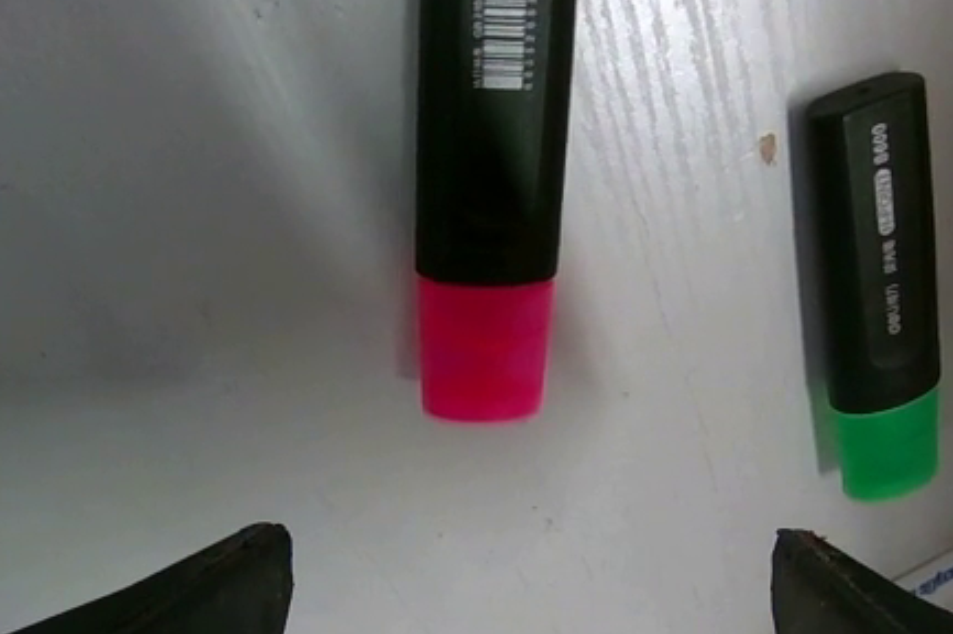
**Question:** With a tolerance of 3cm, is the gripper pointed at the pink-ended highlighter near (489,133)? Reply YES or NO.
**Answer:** NO

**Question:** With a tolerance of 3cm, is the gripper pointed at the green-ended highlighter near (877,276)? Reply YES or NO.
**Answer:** NO

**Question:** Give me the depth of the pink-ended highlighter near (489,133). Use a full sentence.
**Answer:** The pink-ended highlighter near (489,133) lies at roughly 14.7cm from the camera.

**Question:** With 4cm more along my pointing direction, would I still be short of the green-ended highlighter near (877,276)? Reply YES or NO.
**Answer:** YES

